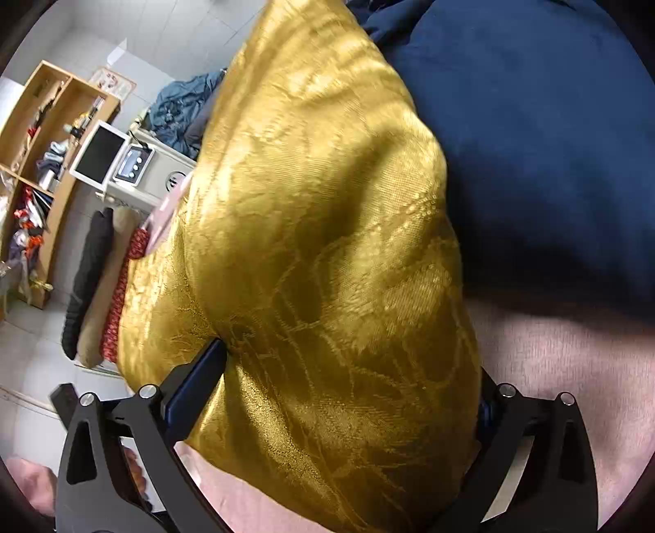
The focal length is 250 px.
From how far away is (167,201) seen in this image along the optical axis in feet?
2.419

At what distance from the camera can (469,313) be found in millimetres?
99

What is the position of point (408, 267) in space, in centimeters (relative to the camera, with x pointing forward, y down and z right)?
(6.7, 0.1, 2.2)

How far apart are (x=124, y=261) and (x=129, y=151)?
85.4cm

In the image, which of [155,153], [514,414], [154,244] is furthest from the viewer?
[155,153]

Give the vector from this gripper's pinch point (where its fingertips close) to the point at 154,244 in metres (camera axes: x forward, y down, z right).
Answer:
(0.514, -0.100, -0.538)

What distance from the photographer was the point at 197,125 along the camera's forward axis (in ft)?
4.228

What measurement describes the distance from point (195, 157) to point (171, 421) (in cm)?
196.9

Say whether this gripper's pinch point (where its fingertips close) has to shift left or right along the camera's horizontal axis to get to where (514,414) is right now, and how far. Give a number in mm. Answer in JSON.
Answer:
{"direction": "right", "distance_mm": 55}

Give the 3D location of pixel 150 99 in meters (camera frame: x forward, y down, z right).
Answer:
(1.705, -1.736, -1.855)

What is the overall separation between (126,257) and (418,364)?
3.076 ft

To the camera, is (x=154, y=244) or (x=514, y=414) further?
(x=154, y=244)

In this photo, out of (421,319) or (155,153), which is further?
(155,153)

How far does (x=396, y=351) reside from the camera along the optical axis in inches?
2.62

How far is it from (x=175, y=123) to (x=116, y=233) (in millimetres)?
1258

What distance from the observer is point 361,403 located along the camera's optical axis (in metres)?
0.071

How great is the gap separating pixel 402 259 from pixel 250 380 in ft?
0.260

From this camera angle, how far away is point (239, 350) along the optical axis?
0.098 metres

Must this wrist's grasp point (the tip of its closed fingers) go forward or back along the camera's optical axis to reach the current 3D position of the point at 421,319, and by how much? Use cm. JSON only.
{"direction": "back", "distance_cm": 6.5}

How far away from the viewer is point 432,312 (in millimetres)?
64

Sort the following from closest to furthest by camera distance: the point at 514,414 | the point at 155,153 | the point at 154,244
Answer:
the point at 514,414 < the point at 154,244 < the point at 155,153

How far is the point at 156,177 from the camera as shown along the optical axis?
43.21 inches

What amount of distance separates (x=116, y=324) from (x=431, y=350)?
93.5 centimetres

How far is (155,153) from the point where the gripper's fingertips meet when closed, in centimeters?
148.5

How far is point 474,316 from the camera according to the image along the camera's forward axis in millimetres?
97

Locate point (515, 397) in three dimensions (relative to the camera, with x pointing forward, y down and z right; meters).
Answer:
(0.056, 0.043, 0.062)
